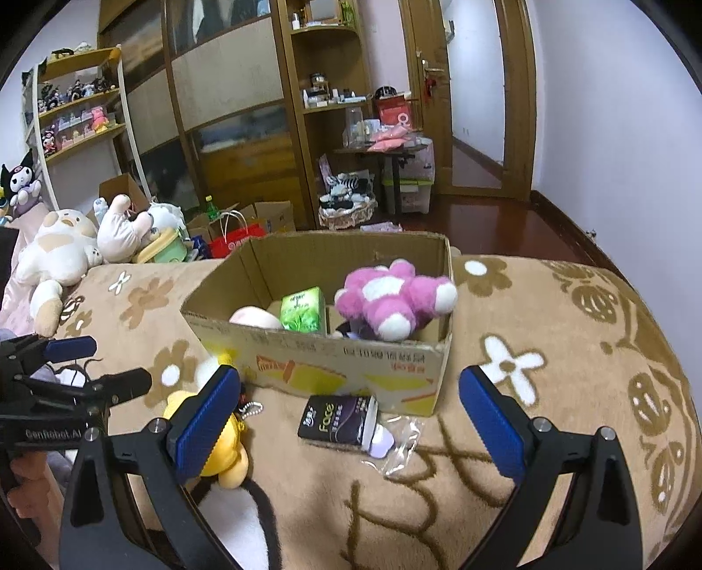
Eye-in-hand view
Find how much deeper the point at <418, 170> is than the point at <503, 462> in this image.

1.28 meters

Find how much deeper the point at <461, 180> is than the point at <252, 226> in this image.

0.73 meters

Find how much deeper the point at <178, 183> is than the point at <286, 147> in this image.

0.22 meters

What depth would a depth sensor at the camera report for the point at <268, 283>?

0.37 meters

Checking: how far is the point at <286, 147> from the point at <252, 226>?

0.52 meters

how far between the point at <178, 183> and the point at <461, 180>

1.99 meters

